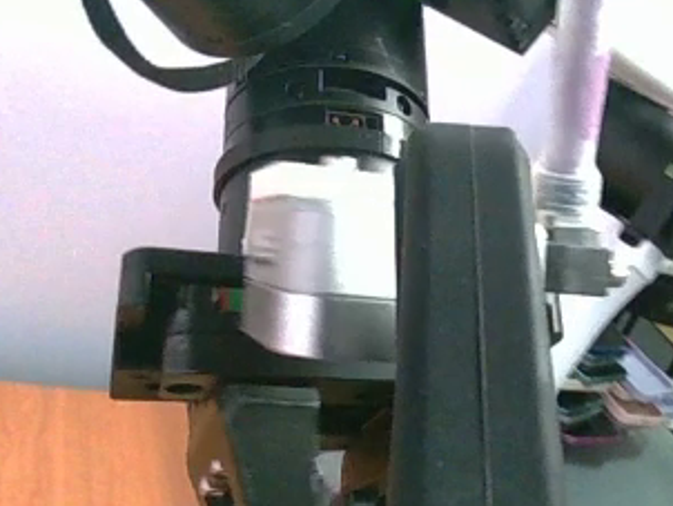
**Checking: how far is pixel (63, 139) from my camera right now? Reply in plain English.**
Looking through the camera, pixel (63, 139) is about 67.1 centimeters away.

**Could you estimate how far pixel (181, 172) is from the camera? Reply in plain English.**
The distance from the camera to pixel (181, 172) is 70.2 centimeters.

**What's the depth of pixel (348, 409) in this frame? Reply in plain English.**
From the viewpoint of this photo, pixel (348, 409) is 19.1 centimeters away.

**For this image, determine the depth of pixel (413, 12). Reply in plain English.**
The z-distance from the camera to pixel (413, 12) is 22.9 centimeters.

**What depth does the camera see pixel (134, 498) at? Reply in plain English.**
Seen from the camera, pixel (134, 498) lies at a depth of 64.5 centimeters.

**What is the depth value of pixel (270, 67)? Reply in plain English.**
Seen from the camera, pixel (270, 67) lies at a depth of 21.9 centimeters.

